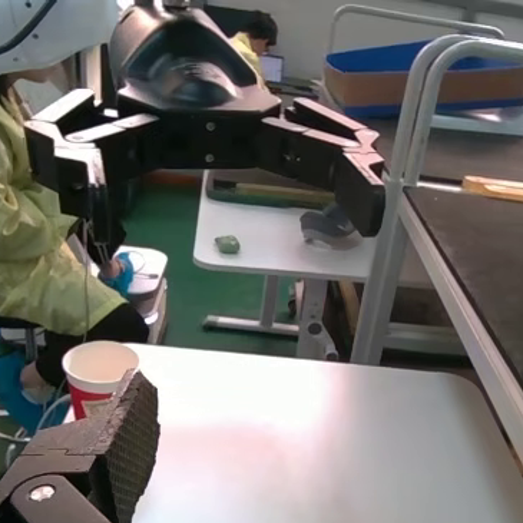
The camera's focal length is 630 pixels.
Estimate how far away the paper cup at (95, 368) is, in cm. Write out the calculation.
Actual size ≈ 8.2 cm
Edges: (69, 392), (122, 345)
Size in the image = √((122 - 69)² + (392 - 345)²) = 71 px
Depth = focal length · actual size / size in the image = 630 · 8.2 / 71 = 72.8 cm
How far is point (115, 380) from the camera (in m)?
0.692
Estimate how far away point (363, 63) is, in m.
1.816
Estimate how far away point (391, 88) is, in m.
1.572
